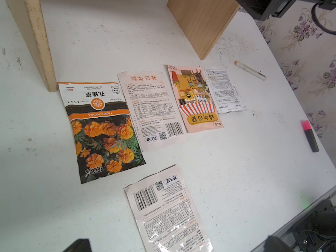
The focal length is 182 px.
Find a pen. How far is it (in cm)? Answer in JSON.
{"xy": [251, 70], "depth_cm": 60.9}
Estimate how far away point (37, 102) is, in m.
0.30
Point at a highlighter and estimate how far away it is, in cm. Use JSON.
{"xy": [310, 135], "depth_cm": 61.7}
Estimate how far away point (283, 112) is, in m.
0.61
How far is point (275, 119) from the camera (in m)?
0.58
